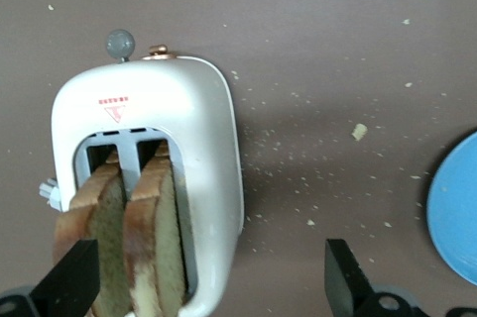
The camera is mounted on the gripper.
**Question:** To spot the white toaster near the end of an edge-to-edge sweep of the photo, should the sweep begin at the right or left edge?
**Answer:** Right

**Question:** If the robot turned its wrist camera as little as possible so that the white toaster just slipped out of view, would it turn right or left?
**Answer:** Right

